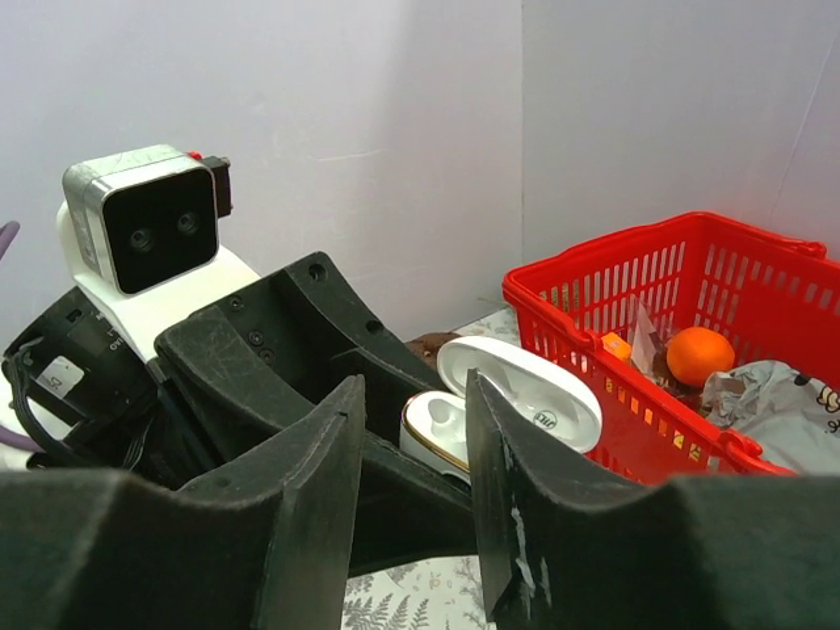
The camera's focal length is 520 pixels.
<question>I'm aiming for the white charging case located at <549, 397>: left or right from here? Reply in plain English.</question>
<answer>The white charging case located at <549, 397> lies to the gripper's right.</answer>
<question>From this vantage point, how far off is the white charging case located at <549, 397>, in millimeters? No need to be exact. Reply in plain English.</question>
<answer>The image puts the white charging case located at <549, 397> at a depth of 144 mm.</answer>
